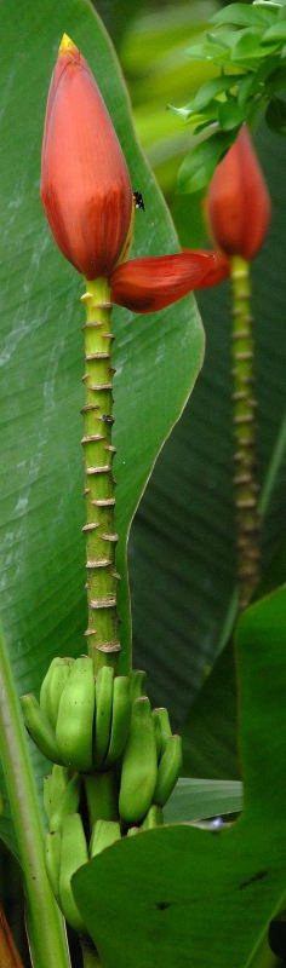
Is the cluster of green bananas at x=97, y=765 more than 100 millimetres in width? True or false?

False

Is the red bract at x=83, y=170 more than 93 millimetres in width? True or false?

False

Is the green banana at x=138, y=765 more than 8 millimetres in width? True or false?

True

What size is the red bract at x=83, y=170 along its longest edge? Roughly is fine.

126 millimetres

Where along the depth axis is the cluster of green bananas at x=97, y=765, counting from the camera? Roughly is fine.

954 millimetres

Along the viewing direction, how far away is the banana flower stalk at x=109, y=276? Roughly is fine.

945 millimetres

